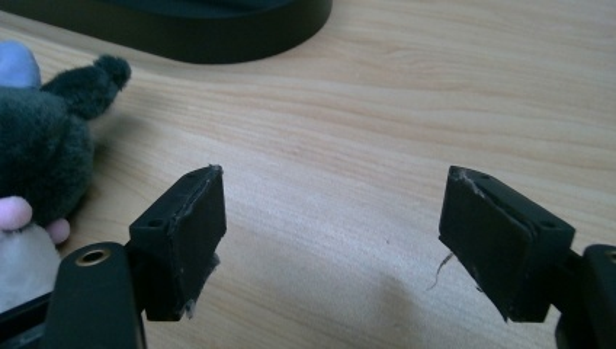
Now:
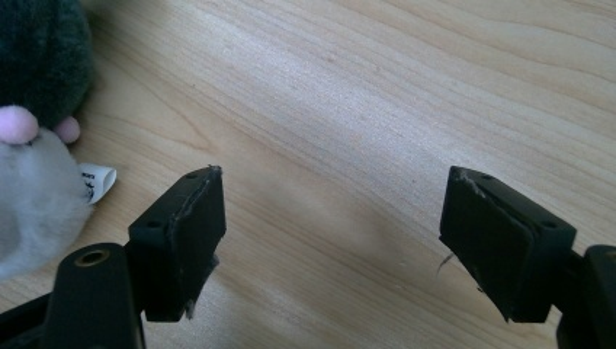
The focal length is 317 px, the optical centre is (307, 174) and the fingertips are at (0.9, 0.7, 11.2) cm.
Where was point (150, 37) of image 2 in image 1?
[143, 154]
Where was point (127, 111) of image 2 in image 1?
[116, 213]
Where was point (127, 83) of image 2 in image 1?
[119, 191]
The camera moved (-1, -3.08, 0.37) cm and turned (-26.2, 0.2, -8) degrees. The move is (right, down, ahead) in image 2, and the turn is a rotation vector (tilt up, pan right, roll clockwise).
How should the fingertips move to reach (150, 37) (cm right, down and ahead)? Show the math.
Match in image 1: (143, 154)
Lens distortion: small
With the camera's turn undone = (143, 154) rotated by (26.2, -0.2, 8) degrees = (130, -36)
Disparity in y = -36 - 37 = -73 px
Pixels from centre = -36 - 174 = -210 px
Depth = (focal length * move down - pixels from centre * move ahead) / disparity = (317 * (-3.08) - (-210) * 0.37) / (-73) = (-976.36 - (-77.7)) / (-73) = -898.66 / (-73) = 12.3 cm
Right of the camera = (x - centre x) * depth / focal length = (150 - 307) * 12.3 / 317 = -6.1 cm
Down from the camera = (y - centre y) * depth / focal length = (37 - 174) * 12.3 / 317 = -5.3 cm
Offset = (right, down, depth) - fingertips = (-6.1, -5.3, 12.3) - (0.9, 0.7, 11.2) = (-7.0, -6.0, 1.1) cm
Is that point where the fingertips would close? no
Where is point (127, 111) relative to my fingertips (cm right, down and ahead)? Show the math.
Match in image 1: (116, 213)
Lens distortion: small
With the camera's turn undone = (116, 213) rotated by (26.2, -0.2, 8) degrees = (108, 34)
Disparity in y = 34 - 111 = -77 px
Pixels from centre = 34 - 174 = -140 px
Depth = (focal length * move down - pixels from centre * move ahead) / disparity = (317 * (-3.08) - (-140) * 0.37) / (-77) = (-976.36 - (-51.8)) / (-77) = -924.56 / (-77) = 12.0 cm
Right of the camera = (x - centre x) * depth / focal length = (127 - 307) * 12.0 / 317 = -6.8 cm
Down from the camera = (y - centre y) * depth / focal length = (111 - 174) * 12.0 / 317 = -2.4 cm
Offset = (right, down, depth) - fingertips = (-6.8, -2.4, 12.0) - (0.9, 0.7, 11.2) = (-7.7, -3.1, 0.8) cm
Is that point where the fingertips would close? no
